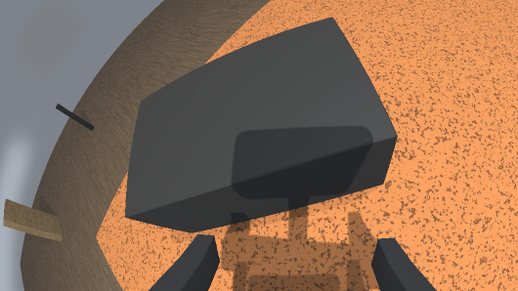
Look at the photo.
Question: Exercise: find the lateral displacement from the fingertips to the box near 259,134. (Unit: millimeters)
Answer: left: 20 mm

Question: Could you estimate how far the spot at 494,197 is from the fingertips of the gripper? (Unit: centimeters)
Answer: 16.9 cm

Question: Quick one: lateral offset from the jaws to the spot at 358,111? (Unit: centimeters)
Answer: right: 3.1 cm

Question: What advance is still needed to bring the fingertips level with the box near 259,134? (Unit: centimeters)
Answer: 3.7 cm

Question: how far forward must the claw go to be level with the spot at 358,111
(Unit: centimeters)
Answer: 3.2 cm

